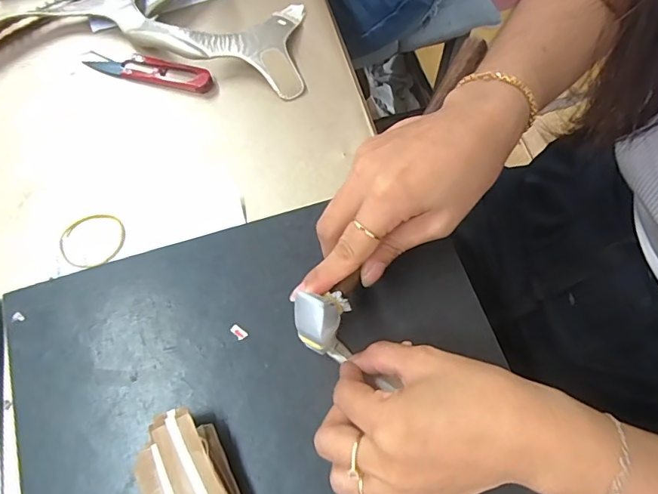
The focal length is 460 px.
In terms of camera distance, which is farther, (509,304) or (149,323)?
(509,304)

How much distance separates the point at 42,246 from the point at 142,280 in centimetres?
9.5

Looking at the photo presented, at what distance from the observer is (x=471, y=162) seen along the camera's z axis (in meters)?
0.25

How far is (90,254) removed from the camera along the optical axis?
357 mm

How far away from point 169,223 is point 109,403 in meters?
0.14

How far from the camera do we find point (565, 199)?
0.40 metres

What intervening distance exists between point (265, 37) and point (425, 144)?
9.41 inches

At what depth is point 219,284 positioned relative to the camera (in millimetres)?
325

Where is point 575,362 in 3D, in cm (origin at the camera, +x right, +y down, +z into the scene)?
(20.1, 9.5, 36.6)

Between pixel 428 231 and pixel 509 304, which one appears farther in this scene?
pixel 509 304

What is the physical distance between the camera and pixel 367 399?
235 millimetres

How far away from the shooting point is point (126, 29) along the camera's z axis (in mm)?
425

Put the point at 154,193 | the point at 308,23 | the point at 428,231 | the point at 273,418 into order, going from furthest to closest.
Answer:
1. the point at 308,23
2. the point at 154,193
3. the point at 273,418
4. the point at 428,231

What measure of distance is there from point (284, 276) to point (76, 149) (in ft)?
0.72

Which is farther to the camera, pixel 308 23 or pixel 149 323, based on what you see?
pixel 308 23

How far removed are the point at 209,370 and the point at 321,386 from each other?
73 millimetres

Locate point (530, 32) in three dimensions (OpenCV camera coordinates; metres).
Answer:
(0.137, -0.146, 0.307)

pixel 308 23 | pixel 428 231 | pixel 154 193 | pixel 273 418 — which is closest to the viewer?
pixel 428 231

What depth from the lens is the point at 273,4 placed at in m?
0.45

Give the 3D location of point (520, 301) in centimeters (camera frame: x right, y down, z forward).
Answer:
(18.7, 5.3, 44.1)

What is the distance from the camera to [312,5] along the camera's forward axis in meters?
0.45

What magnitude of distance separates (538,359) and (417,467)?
23.3 cm

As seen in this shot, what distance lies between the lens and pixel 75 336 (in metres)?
0.32
